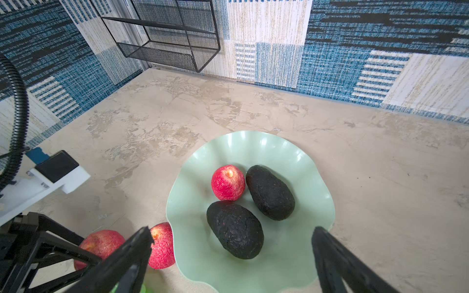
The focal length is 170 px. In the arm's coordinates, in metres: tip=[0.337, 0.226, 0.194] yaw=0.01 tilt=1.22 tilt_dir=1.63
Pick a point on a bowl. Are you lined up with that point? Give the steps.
Bowl: pixel (282, 267)
Where the gripper would land, going straight down: (243, 273)
Error right in the picture ≈ 0.045 m
Error up in the picture ≈ 0.005 m
Picture right, in the arm's axes = (cos(yaw), sin(yaw)) = (cos(0.01), sin(0.01)) = (1.000, 0.010)
Picture up, in the arm's axes = (-sin(yaw), cos(yaw)) = (-0.010, 1.000)
Move = error right × picture right + error up × picture up = 0.045 × (1.000, 0.010) + 0.005 × (-0.010, 1.000) = (0.045, 0.005) m
Goal = tip + move = (0.337, 0.226) + (0.045, 0.005) = (0.382, 0.231) m
Length of the move = √(0.045² + 0.005²) = 0.045 m
Lined up (within 0.02 m)? 0.045 ≥ 0.02, so no
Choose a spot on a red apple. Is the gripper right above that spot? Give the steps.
Red apple: pixel (228, 182)
Where the gripper would land, going straight down: (243, 273)
Error right in the picture ≈ -0.017 m
Error up in the picture ≈ 0.106 m
Picture right, in the arm's axes = (cos(yaw), sin(yaw)) = (cos(0.01), sin(0.01)) = (1.000, 0.010)
Picture up, in the arm's axes = (-sin(yaw), cos(yaw)) = (-0.010, 1.000)
Move = error right × picture right + error up × picture up = -0.017 × (1.000, 0.010) + 0.106 × (-0.010, 1.000) = (-0.018, 0.106) m
Goal = tip + move = (0.337, 0.226) + (-0.018, 0.106) = (0.319, 0.332) m
Length of the move = √((-0.018)² + 0.106²) = 0.108 m
Lined up (within 0.02 m)? 0.108 ≥ 0.02, so no
